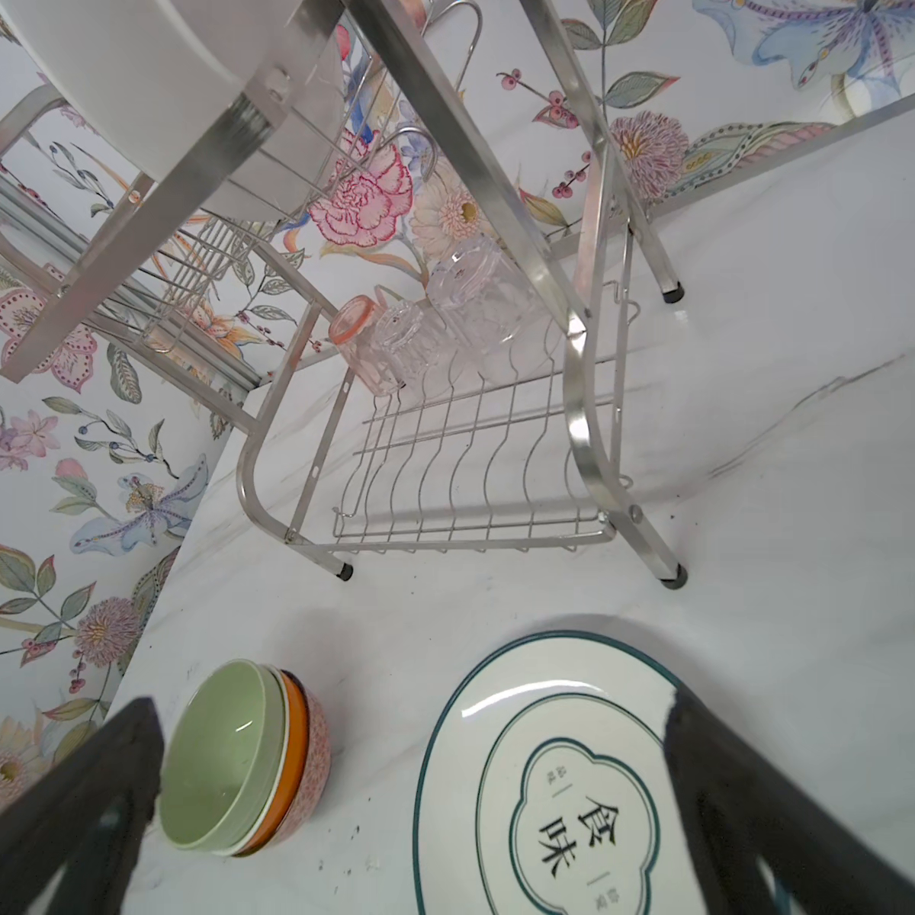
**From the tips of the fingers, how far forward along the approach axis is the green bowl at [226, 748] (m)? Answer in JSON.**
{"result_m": 0.205}

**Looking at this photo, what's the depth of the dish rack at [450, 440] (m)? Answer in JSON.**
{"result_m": 0.521}

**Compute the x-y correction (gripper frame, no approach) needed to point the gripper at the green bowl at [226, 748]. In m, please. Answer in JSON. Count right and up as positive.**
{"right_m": -0.145, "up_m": -0.316}

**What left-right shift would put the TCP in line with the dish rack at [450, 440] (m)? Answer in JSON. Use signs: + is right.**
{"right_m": 0.049}

